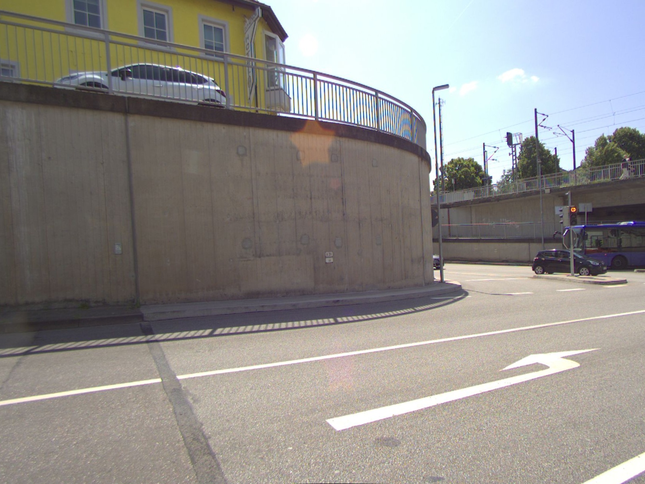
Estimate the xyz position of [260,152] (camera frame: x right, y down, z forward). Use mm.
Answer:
(-1521, -2139, 9957)

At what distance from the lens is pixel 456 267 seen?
28181mm

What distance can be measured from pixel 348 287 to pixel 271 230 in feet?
9.13

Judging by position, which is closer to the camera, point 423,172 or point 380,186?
point 380,186

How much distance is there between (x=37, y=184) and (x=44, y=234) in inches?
36.1

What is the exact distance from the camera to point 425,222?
1511cm

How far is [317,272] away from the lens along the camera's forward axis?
1069 centimetres

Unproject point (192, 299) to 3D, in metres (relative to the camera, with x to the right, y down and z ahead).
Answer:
(-2.91, 1.24, 9.10)

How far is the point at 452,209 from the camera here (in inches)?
1616

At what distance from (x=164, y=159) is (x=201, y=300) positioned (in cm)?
309

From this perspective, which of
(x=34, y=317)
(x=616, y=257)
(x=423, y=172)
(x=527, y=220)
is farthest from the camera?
(x=527, y=220)

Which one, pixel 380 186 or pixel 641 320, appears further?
pixel 380 186

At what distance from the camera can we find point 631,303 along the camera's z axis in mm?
9874

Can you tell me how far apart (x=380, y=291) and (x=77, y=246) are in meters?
7.34

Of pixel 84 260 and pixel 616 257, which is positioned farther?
pixel 616 257

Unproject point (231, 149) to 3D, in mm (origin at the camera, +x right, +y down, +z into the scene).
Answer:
(-2142, -2117, 9596)

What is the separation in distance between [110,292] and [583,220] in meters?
33.8

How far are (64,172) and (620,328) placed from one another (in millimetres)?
10866

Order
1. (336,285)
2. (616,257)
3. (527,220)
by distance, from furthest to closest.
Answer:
1. (527,220)
2. (616,257)
3. (336,285)

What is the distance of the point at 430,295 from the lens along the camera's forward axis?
37.3 feet

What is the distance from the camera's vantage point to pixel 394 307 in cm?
921

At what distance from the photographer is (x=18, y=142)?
25.1 ft

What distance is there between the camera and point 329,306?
9301 millimetres
